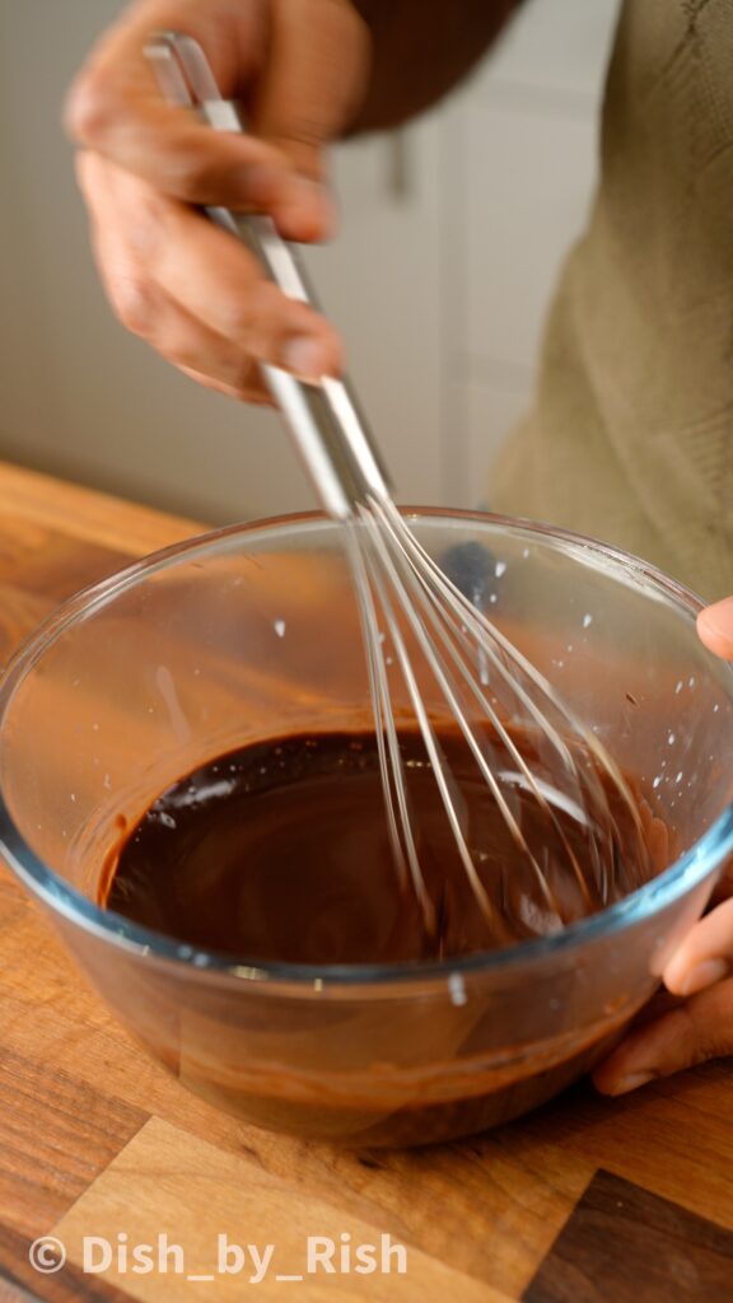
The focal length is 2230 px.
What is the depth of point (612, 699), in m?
0.62
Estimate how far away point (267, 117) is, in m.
0.66
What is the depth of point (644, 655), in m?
0.61
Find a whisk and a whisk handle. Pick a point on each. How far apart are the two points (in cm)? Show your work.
Whisk: at (426, 611), depth ≈ 61.2 cm
Whisk handle: at (298, 398), depth ≈ 56.2 cm
Offset in the image plane ≈ 6.3 cm
Depth offset = 61.2 - 56.2 = 5.0 cm
Distance = √(offset in the image plane² + depth offset²) = √(6.3² + 5.0²) = 8.0 cm
